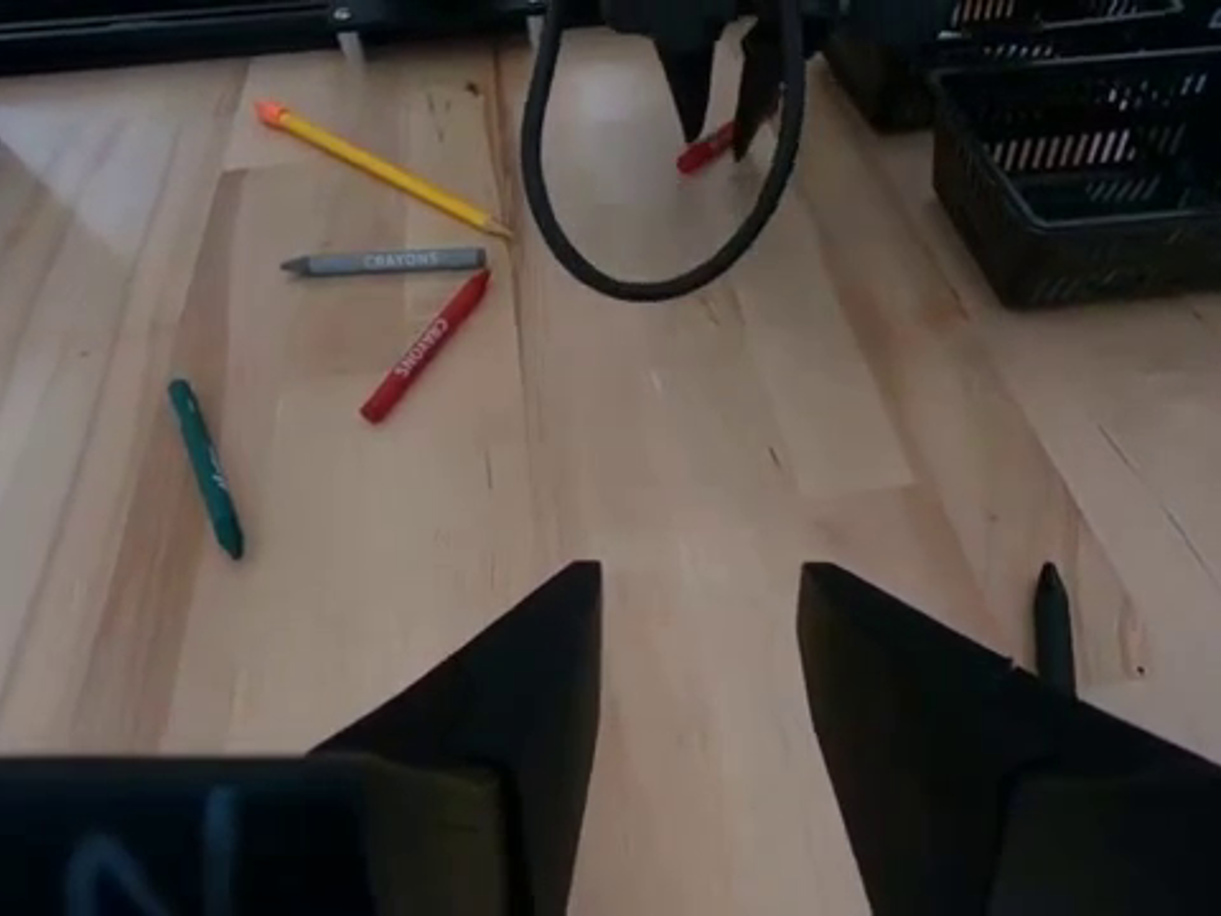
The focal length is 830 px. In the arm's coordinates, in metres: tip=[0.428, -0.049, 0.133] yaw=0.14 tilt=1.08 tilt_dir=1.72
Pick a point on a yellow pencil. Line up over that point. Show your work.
Yellow pencil: pixel (275, 115)
Going straight down, the gripper lands at: (698, 893)
Error right in the picture ≈ -0.207 m
Error up in the picture ≈ 0.366 m
Picture right, in the arm's axes = (cos(yaw), sin(yaw)) = (cos(0.14), sin(0.14)) = (0.990, 0.140)
Picture up, in the arm's axes = (-sin(yaw), cos(yaw)) = (-0.140, 0.990)
Move = error right · picture right + error up · picture up = -0.207 · (0.990, 0.140) + 0.366 · (-0.140, 0.990) = (-0.256, 0.333) m
New position = tip + move = (0.428, -0.049) + (-0.256, 0.333) = (0.172, 0.284) m
Distance to move = √((-0.256)² + 0.333²) = 0.420 m
Lined up before the move (within 0.02 m)? 0.420 ≥ 0.02, so no
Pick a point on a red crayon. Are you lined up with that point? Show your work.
Red crayon: pixel (469, 296)
Going straight down, the gripper lands at: (698, 893)
Error right in the picture ≈ -0.085 m
Error up in the picture ≈ 0.221 m
Picture right, in the arm's axes = (cos(yaw), sin(yaw)) = (cos(0.14), sin(0.14)) = (0.990, 0.140)
Picture up, in the arm's axes = (-sin(yaw), cos(yaw)) = (-0.140, 0.990)
Move = error right · picture right + error up · picture up = -0.085 · (0.990, 0.140) + 0.221 · (-0.140, 0.990) = (-0.115, 0.207) m
New position = tip + move = (0.428, -0.049) + (-0.115, 0.207) = (0.313, 0.158) m
Distance to move = √((-0.115)² + 0.207²) = 0.237 m
Lined up (within 0.02 m)? 0.237 ≥ 0.02, so no
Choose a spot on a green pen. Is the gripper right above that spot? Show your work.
Green pen: pixel (192, 423)
Going straight down, the gripper lands at: (698, 893)
Error right in the picture ≈ -0.178 m
Error up in the picture ≈ 0.153 m
Picture right, in the arm's axes = (cos(yaw), sin(yaw)) = (cos(0.14), sin(0.14)) = (0.990, 0.140)
Picture up, in the arm's axes = (-sin(yaw), cos(yaw)) = (-0.140, 0.990)
Move = error right · picture right + error up · picture up = -0.178 · (0.990, 0.140) + 0.153 · (-0.140, 0.990) = (-0.198, 0.127) m
New position = tip + move = (0.428, -0.049) + (-0.198, 0.127) = (0.230, 0.078) m
Distance to move = √((-0.198)² + 0.127²) = 0.235 m
Lined up (within 0.02 m)? 0.235 ≥ 0.02, so no
